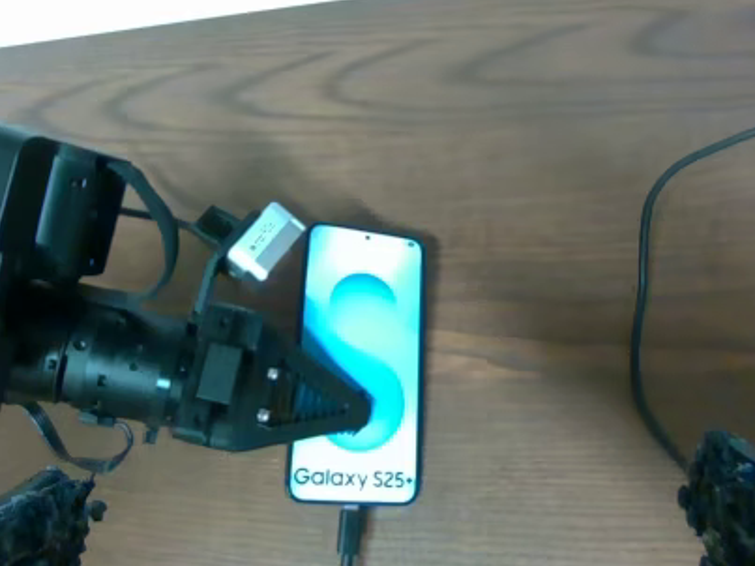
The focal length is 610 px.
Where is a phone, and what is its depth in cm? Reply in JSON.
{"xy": [356, 467], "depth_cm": 34.1}
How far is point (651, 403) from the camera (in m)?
0.344
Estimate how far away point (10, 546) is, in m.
0.078
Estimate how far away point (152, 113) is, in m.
0.535
